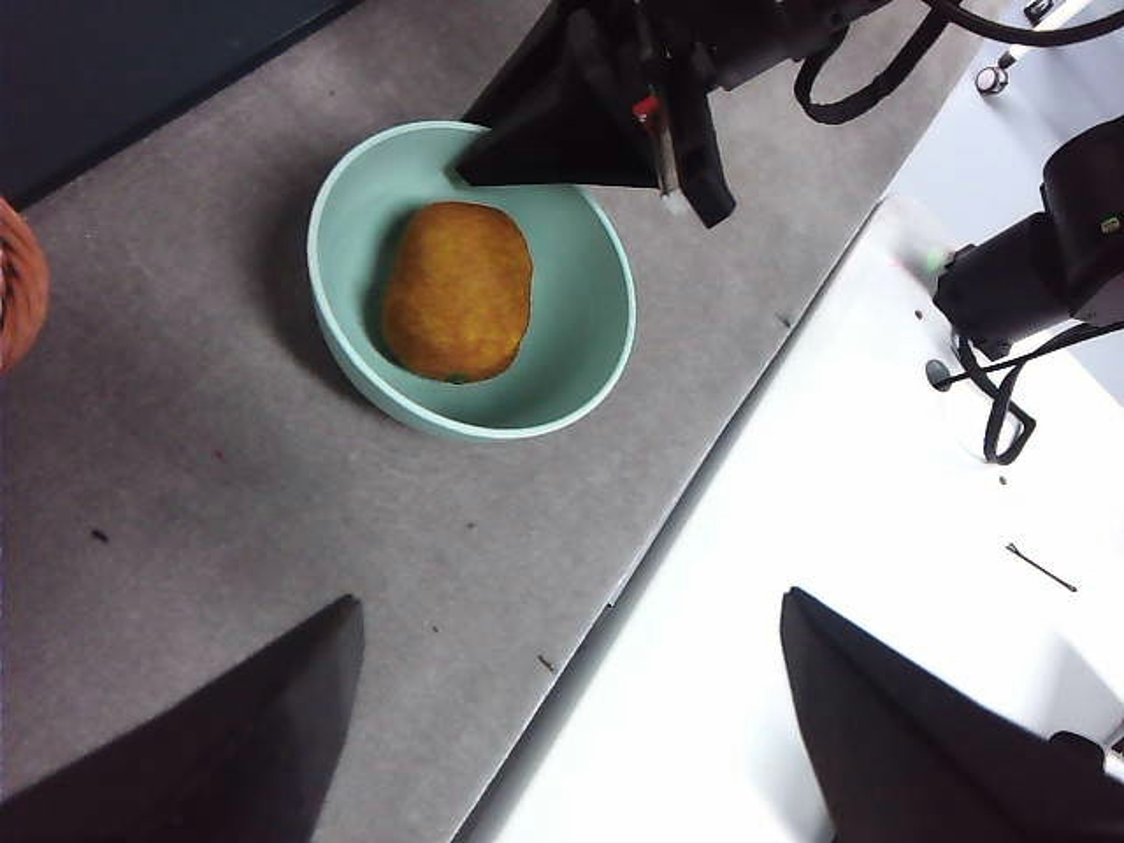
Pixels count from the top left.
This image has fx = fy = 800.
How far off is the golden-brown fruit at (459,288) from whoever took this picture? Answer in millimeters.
Approximately 281 millimeters.

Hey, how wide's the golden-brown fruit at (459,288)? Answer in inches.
It measures about 2.0 inches.

